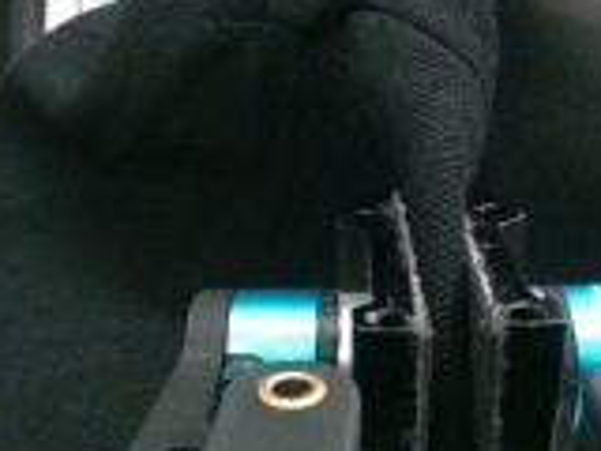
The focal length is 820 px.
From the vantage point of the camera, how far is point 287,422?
67mm

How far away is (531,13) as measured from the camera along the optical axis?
120mm

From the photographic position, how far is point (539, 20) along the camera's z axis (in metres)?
0.120

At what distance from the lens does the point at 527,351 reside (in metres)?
0.080

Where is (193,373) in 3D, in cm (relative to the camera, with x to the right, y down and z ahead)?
(-1.0, 1.5, 8.1)

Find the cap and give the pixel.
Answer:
[369, 174]

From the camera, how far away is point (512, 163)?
4.99 inches

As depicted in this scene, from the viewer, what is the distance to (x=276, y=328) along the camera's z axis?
0.085 meters

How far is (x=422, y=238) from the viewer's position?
0.098 metres

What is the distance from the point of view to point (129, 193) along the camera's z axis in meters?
0.147
